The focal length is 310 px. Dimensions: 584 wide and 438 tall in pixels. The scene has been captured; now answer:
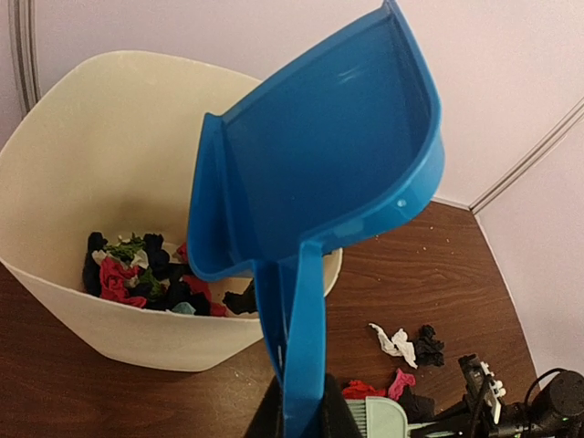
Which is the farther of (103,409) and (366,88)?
(103,409)

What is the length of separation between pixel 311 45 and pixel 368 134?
16.52 inches

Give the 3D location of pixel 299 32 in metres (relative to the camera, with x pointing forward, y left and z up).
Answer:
(0.409, 0.000, 0.302)

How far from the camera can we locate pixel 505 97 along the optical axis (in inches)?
21.85

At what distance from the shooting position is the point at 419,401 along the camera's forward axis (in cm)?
41.5

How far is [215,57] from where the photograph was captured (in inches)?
16.48

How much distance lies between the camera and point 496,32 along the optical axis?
42.2 cm

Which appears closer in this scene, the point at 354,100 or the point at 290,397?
the point at 290,397

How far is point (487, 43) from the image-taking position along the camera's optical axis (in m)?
0.442

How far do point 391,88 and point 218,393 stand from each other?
14.26 inches

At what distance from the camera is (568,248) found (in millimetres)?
618

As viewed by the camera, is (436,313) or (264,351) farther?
(436,313)

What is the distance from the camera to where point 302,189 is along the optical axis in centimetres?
11.4

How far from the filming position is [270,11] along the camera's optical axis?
373 millimetres

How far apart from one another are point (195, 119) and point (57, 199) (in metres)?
0.139

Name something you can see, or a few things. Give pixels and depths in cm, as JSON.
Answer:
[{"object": "white scrap", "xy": [392, 342], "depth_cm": 46.5}, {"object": "cream bin", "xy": [55, 292], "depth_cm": 10.0}, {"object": "blue dustpan", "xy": [319, 164], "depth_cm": 11.1}]

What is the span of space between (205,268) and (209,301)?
240 millimetres

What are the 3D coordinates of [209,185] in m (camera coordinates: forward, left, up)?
(0.143, 0.044, 0.021)
